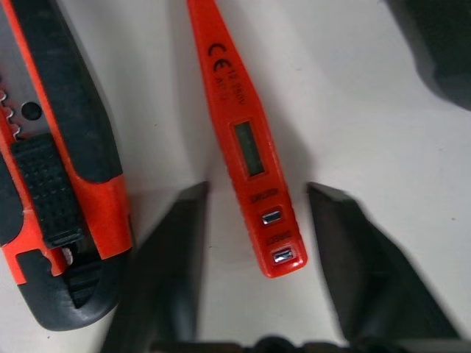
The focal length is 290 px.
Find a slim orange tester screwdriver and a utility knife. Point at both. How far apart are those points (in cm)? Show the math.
Slim orange tester screwdriver: pixel (247, 147), depth: about 9.3 cm
Utility knife: pixel (62, 176), depth: about 8.3 cm
Gap across the image: about 5.4 cm
Depth gap = 9.3 - 8.3 = 1.0 cm
Distance = sqrt(gap across the image^2 + depth gap^2) = sqrt(5.4^2 + 1.0^2) = 5.5 cm
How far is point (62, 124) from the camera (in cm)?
8.3
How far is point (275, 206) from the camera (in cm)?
9.6
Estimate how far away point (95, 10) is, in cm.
9.0
